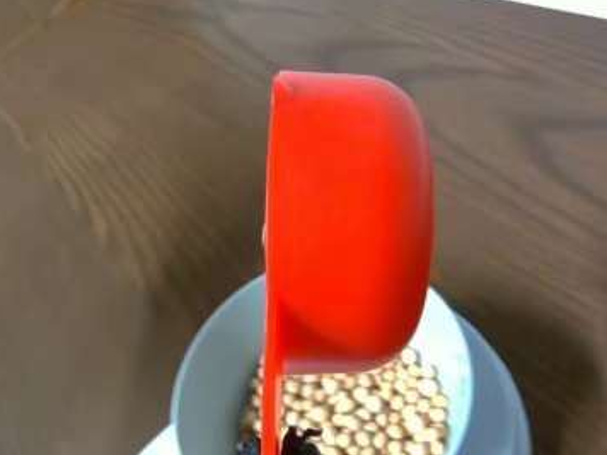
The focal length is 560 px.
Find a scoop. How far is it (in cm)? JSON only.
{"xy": [346, 162], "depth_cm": 8.9}
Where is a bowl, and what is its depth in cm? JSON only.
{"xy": [219, 367], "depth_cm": 25.3}
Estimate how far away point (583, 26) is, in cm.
37.3
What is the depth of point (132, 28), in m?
0.669
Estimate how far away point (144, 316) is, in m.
0.392
